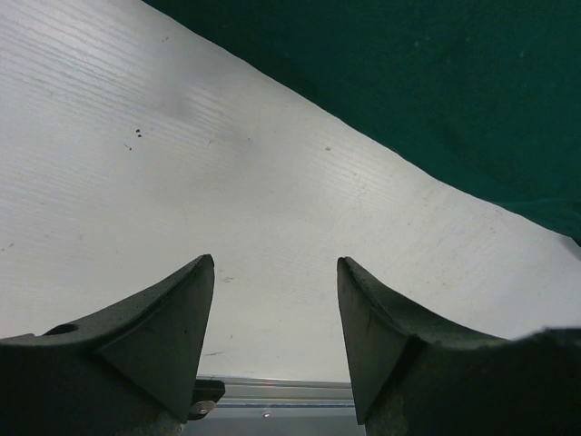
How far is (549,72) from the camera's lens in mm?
195

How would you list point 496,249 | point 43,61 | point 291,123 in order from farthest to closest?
point 496,249
point 291,123
point 43,61

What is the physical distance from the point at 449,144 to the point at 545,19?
76 mm

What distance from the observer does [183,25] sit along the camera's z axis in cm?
16.5

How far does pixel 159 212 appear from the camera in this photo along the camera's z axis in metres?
0.23

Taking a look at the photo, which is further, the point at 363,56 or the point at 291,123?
the point at 291,123

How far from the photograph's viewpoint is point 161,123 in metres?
0.19

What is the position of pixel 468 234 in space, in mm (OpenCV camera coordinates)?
(167, 12, 329)

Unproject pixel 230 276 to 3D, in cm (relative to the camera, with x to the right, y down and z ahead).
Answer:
(-4.6, 4.3, 28.1)

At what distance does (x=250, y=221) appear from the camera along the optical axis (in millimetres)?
250

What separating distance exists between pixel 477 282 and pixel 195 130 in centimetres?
34.2

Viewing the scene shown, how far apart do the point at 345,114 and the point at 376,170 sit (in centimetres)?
5.8

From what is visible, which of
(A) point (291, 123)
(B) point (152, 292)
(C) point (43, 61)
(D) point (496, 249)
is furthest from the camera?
(D) point (496, 249)

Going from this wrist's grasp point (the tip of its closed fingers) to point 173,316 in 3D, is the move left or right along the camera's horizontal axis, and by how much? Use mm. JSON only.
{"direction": "left", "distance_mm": 27}

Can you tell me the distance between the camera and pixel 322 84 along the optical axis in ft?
0.63

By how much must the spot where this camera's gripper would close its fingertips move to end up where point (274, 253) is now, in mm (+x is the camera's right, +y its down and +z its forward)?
(-6, 7, 128)

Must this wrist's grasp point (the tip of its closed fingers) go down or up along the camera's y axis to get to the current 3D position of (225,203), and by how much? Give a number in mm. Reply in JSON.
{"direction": "up", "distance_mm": 29}

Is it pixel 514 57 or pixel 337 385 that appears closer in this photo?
pixel 514 57

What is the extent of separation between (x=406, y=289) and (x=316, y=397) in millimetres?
217

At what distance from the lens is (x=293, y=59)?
0.18 m

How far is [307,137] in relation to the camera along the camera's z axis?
0.721 ft

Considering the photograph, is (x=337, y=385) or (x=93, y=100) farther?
(x=337, y=385)

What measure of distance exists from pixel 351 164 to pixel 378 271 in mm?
126

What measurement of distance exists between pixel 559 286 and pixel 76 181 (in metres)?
0.54

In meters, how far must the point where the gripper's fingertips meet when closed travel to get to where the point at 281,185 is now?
0.10

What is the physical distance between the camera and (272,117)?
206mm

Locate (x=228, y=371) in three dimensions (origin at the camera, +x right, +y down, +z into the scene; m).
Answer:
(-0.063, 0.157, 0.372)
